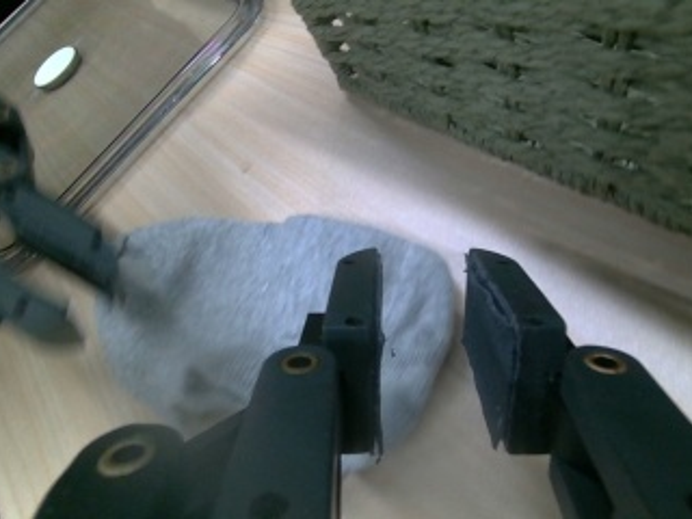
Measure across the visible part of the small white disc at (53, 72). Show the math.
Physical size: about 3.6 cm
Edges: (38, 87), (77, 49)
Size in the image = sqrt((77 - 38)^2 + (87 - 49)^2) = 54 px
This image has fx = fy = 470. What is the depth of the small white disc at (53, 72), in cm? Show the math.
Distance = focal length * physical size / size in the image = 470 * 3.6 / 54 = 31.3 cm
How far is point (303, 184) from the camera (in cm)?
18.1
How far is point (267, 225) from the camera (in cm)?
17.4
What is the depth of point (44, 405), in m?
0.181
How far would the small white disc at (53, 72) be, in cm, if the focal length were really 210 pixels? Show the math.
Distance = focal length * physical size / size in the image = 210 * 3.6 / 54 = 14.0 cm
